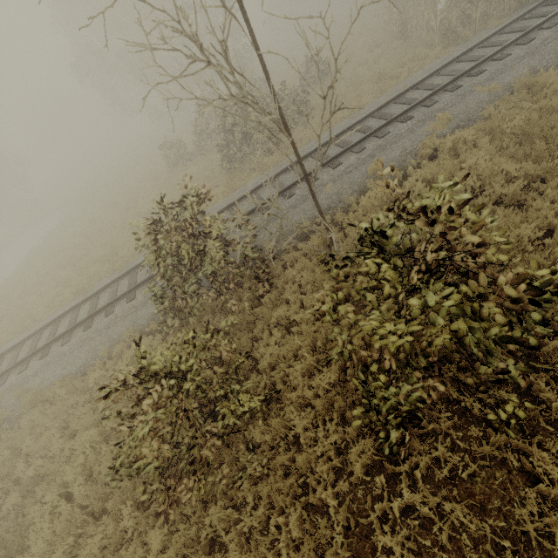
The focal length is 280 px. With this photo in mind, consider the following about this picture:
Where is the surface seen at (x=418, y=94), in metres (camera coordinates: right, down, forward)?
(5.63, -7.47, 11.30)

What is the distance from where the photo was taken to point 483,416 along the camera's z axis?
4406 mm

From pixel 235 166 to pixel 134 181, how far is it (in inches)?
549

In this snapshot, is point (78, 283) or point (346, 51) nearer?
point (78, 283)

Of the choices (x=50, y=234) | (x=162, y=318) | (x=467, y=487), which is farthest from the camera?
(x=50, y=234)

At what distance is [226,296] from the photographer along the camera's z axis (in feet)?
27.5

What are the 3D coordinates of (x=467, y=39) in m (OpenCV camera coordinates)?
(8.94, -11.34, 13.22)

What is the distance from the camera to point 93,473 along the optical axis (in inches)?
265

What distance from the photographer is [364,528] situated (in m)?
4.27

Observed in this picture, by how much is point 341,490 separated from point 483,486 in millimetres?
2086

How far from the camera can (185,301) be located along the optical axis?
8133 millimetres

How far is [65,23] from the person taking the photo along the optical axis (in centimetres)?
2966

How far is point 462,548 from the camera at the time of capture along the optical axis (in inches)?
147

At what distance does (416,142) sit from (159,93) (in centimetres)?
3299

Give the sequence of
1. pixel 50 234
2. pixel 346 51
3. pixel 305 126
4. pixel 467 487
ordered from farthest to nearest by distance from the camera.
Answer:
1. pixel 50 234
2. pixel 346 51
3. pixel 305 126
4. pixel 467 487

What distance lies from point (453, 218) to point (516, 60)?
39.4 feet

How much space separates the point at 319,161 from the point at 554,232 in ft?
25.6

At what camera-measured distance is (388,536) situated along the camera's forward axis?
388 cm

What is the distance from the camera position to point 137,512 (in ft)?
18.5

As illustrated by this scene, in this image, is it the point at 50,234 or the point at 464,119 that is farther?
the point at 50,234

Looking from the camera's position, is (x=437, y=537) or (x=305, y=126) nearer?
(x=437, y=537)
